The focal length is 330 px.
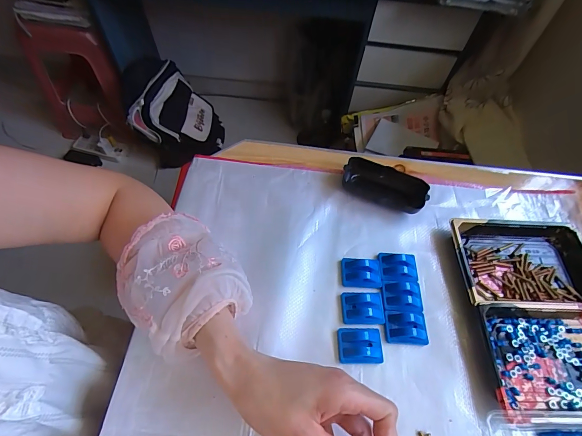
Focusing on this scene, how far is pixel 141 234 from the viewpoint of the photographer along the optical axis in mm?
304

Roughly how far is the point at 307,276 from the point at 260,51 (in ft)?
4.141

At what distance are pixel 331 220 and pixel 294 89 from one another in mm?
1302

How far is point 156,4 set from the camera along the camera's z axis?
3.436ft

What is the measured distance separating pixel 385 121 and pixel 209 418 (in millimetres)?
1097

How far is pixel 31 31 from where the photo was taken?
1177 mm

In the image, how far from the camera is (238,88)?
1.675 meters

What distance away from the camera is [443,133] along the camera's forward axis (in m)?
1.119

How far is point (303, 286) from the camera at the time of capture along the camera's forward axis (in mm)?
370

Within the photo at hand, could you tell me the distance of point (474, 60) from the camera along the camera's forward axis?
1.066 meters

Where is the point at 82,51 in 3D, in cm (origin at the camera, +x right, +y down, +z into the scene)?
(-76.0, -60.7, 119.2)

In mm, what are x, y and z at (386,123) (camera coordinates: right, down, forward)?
(341, -337, 1169)

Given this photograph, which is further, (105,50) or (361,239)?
(105,50)

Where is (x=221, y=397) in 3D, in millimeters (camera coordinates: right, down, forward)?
(-64, 166, 303)

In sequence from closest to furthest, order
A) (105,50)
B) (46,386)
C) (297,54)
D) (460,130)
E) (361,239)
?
(46,386) → (361,239) → (460,130) → (105,50) → (297,54)

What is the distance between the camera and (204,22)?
1.143 m

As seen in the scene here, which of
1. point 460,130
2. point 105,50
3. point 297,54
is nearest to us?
point 460,130

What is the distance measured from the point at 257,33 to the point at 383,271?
1.145 meters

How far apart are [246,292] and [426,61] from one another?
110.3 cm

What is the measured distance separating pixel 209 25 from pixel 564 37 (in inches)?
45.35

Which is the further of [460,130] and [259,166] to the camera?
[460,130]

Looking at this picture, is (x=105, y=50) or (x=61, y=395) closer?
(x=61, y=395)

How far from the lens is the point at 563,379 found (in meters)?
0.338
